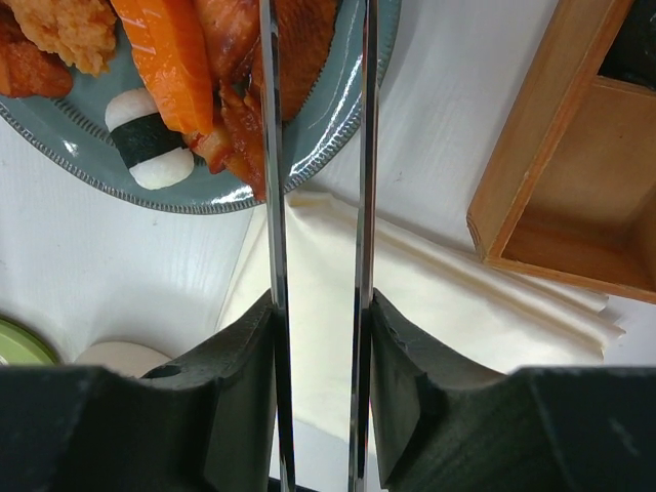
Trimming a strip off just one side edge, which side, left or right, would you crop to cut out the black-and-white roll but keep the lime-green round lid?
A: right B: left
A: right
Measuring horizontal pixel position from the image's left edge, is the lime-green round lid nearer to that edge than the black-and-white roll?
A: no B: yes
B: yes
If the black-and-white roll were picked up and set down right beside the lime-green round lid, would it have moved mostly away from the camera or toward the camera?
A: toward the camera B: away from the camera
B: away from the camera
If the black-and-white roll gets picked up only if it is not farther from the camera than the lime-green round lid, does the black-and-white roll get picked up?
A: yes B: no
A: yes
